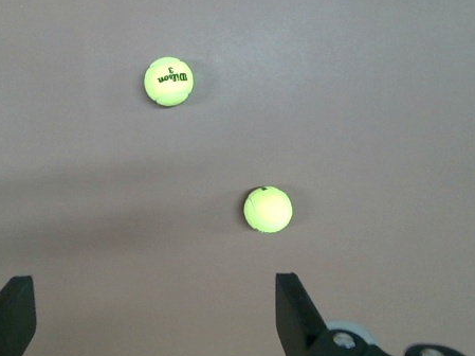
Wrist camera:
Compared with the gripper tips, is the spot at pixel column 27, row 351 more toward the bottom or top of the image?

Bottom.

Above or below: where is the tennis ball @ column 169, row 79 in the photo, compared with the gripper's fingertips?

Above.

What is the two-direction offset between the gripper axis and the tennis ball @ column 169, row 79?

0.2 cm left, 8.4 cm up.

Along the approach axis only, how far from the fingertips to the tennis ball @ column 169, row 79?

40.1 cm forward.

